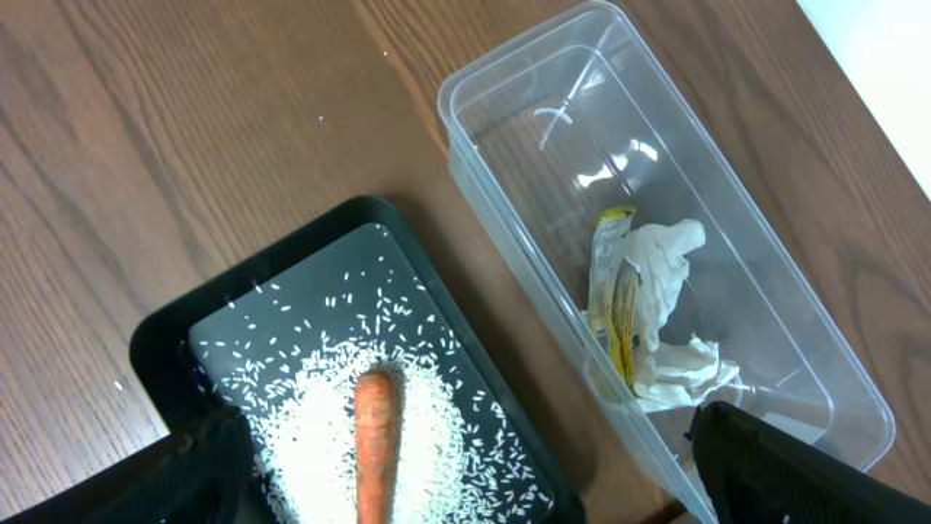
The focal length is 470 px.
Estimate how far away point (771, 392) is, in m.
0.347
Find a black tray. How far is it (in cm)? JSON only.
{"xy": [169, 363], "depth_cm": 31.6}
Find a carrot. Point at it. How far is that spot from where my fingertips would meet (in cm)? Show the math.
Where the fingertips would meet: pixel (463, 430), depth ~ 9.5 cm
Carrot: pixel (376, 412), depth ~ 31.1 cm
Forward = object depth - fingertip depth = 31.1 - 9.5 = 21.6 cm
Right of the fingertips ~ -6.0 cm
Down from the fingertips ~ 6.5 cm
Total distance = sqrt(forward**2 + right**2 + down**2) = sqrt(21.6**2 + (-6.0)**2 + 6.5**2) = 23.3 cm
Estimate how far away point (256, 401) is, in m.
0.325
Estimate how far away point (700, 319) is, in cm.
36.7
